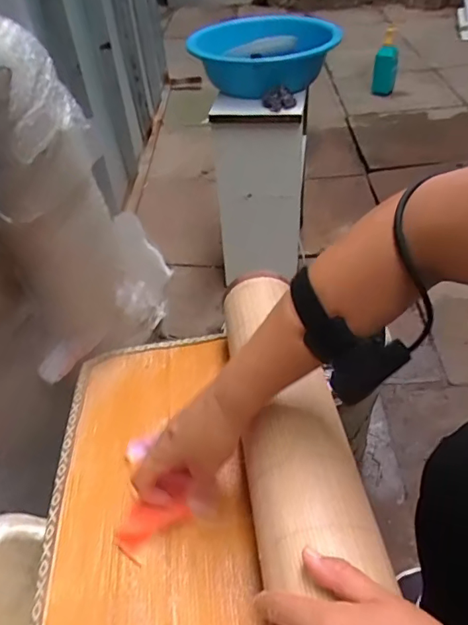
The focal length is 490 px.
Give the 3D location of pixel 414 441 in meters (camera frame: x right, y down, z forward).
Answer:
(0.375, 0.269, 1.019)

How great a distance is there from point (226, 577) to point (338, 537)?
13.2 cm

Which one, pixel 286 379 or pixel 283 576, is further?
pixel 286 379

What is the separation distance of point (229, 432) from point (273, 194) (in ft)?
2.961

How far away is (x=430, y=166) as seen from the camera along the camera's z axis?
1.975m

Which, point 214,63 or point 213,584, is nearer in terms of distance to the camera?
point 213,584

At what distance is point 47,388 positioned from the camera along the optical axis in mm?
689

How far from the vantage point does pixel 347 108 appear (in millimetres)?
2424

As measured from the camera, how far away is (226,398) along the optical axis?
0.431 meters

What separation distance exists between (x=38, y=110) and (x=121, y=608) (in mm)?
487

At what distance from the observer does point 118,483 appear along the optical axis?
522 millimetres

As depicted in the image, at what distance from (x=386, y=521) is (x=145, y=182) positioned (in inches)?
56.36

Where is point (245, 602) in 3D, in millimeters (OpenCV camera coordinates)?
(10, 251, 417)

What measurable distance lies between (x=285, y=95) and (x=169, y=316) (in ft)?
2.007

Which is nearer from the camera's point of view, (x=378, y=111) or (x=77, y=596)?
(x=77, y=596)

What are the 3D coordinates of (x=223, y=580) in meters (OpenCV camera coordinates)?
(-0.010, 0.241, 0.435)

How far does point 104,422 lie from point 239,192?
0.797 metres

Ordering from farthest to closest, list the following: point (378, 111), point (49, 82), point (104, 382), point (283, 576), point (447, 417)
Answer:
1. point (378, 111)
2. point (447, 417)
3. point (104, 382)
4. point (49, 82)
5. point (283, 576)

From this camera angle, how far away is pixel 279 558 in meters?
0.370

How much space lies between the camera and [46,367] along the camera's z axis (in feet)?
2.263

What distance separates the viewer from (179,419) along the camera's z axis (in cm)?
45.3

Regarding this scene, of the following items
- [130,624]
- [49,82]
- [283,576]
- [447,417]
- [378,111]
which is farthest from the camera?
[378,111]

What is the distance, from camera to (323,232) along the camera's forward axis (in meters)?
1.662
